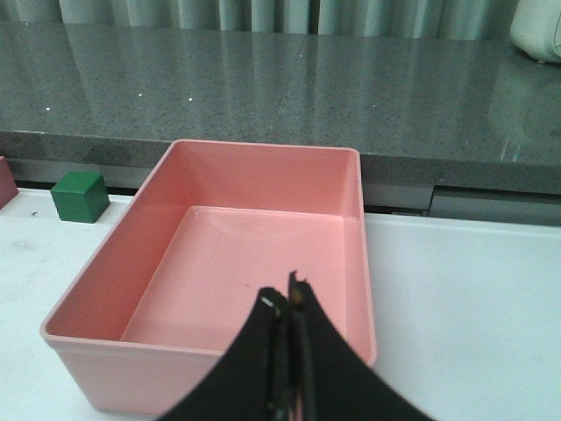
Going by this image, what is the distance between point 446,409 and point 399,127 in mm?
381

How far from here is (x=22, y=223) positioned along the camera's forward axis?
0.584 meters

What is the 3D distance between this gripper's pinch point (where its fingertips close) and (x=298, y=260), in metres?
0.405

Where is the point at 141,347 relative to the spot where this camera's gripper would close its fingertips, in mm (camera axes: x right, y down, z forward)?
(-98, 71, 187)

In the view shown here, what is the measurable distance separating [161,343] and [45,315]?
13.7 cm

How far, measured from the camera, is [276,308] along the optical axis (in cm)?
9.8

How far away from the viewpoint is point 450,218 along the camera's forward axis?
60.4cm

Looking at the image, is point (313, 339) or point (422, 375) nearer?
point (313, 339)

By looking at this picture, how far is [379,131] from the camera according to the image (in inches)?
24.22

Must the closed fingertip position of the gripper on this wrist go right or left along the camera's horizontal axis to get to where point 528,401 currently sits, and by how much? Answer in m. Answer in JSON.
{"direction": "right", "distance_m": 0.216}

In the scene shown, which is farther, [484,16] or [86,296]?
[484,16]

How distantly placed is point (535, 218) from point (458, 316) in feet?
0.743

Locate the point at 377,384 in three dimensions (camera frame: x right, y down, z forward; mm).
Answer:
(16, 30, 70)

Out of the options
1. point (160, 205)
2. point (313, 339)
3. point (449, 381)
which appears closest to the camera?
point (313, 339)

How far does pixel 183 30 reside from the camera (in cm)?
105.2

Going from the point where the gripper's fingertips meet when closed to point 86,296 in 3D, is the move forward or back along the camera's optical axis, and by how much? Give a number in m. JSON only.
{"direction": "forward", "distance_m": 0.249}

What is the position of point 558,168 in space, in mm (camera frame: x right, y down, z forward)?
(343, -38, 531)

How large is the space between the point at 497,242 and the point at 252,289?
0.318 metres

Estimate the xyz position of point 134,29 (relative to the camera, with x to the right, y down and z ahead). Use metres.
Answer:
(-0.342, -0.408, 1.038)

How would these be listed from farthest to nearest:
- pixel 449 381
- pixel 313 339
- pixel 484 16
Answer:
pixel 484 16, pixel 449 381, pixel 313 339

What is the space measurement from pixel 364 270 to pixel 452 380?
139 mm

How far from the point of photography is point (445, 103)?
0.697 meters

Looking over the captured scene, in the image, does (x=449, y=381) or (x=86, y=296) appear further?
(x=449, y=381)

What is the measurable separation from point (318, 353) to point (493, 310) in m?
0.451

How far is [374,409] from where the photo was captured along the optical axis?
0.063 metres

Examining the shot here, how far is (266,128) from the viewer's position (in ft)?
2.050

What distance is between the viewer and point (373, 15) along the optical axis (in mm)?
1041
